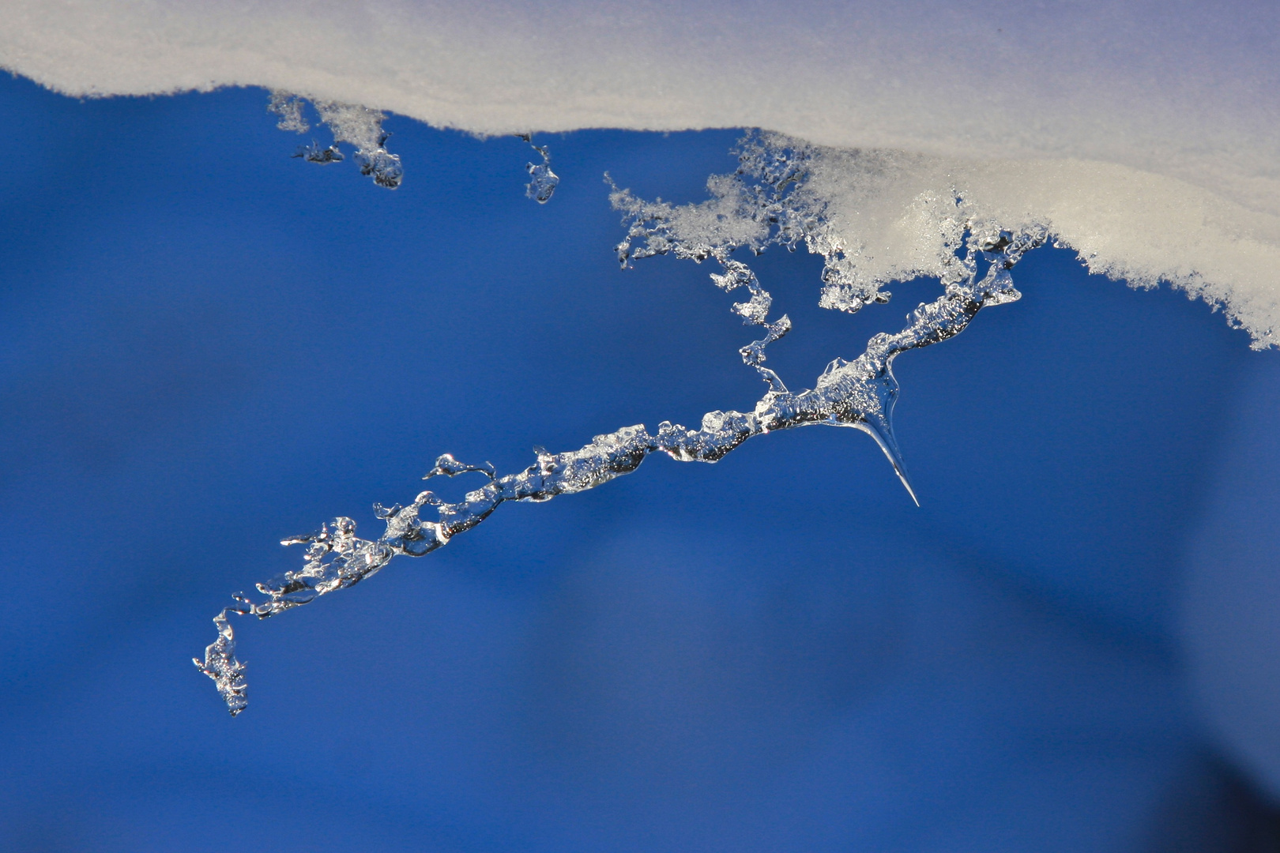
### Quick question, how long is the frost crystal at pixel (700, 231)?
105 mm

